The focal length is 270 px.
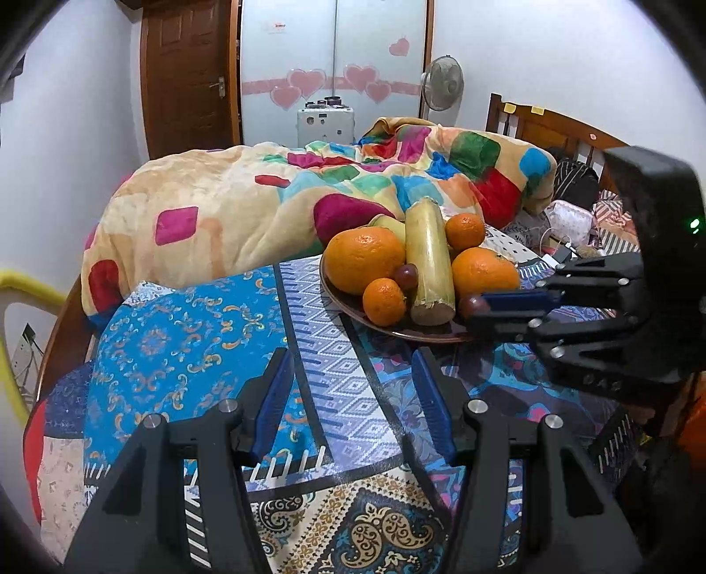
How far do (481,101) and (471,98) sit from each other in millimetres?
103

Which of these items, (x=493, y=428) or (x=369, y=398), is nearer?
(x=493, y=428)

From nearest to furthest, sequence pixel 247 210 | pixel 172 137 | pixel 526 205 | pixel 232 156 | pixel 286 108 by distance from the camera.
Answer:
pixel 247 210, pixel 526 205, pixel 232 156, pixel 286 108, pixel 172 137

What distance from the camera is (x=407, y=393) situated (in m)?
0.17

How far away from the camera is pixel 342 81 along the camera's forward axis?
1.59 m

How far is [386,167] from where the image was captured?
2.210 ft

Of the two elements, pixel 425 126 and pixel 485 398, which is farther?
pixel 425 126

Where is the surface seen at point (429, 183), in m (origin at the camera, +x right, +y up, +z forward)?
(0.180, 0.240, 0.596)

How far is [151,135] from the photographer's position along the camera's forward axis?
167.4 centimetres

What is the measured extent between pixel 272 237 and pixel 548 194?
781mm

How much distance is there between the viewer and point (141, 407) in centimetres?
14.1

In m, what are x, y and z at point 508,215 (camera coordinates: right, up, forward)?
(0.382, 0.172, 0.578)

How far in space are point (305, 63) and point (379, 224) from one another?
6.313 ft

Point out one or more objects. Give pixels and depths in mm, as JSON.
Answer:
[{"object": "wooden headboard", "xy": [556, 128], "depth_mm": 928}, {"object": "patterned blue cloth", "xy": [185, 340], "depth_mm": 197}, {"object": "bulky multicoloured blanket", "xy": [274, 203], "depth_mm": 482}, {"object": "grape", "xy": [472, 304], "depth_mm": 171}, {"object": "plate", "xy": [419, 333], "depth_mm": 189}]

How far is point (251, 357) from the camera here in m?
0.19

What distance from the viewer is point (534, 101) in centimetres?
100.0

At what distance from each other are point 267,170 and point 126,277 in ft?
1.44

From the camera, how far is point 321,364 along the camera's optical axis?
18.9cm
